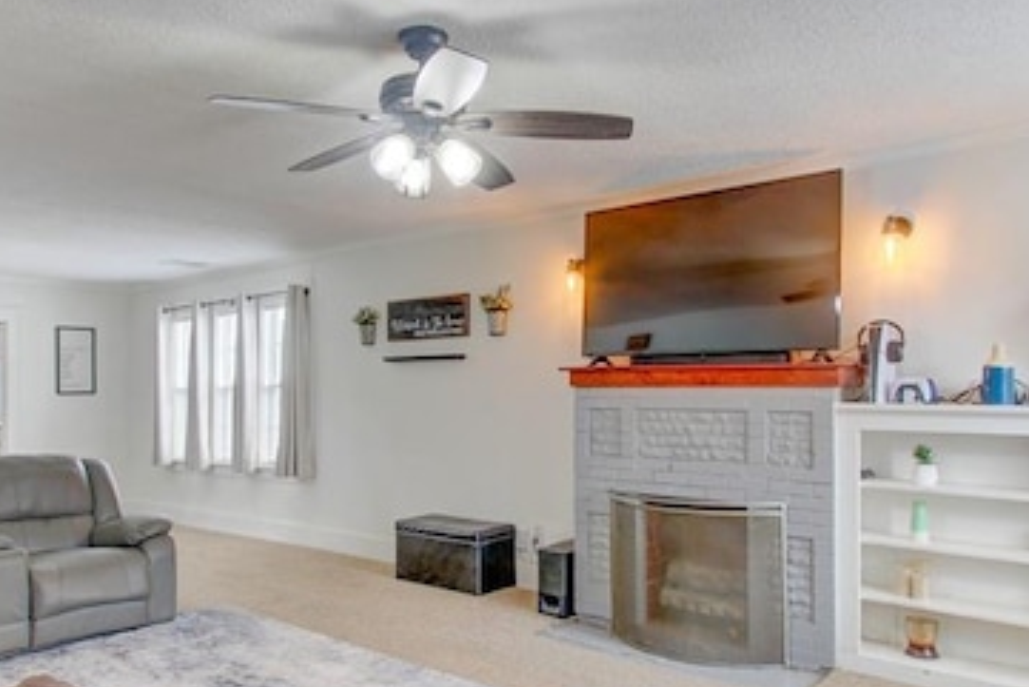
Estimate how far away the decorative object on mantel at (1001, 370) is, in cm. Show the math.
Opposite edges: (997, 343), (997, 405)
True size ≈ 26.1 cm
Size in the image = 405 − 343 = 62 px
Focal length ≈ 850 px
Depth = focal length × true size / size in the image = 850 × 26.1 / 62 = 357.8 cm
